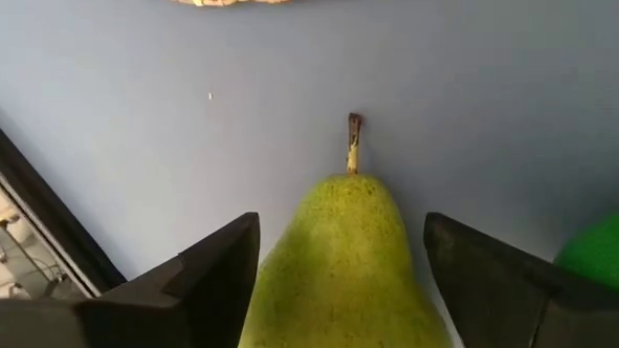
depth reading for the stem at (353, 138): 11 centimeters.
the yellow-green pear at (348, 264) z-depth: 9 centimeters.
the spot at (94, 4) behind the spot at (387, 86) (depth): 4 centimeters.
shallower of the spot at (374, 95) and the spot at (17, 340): The spot at (17, 340).
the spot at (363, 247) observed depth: 9 centimeters.
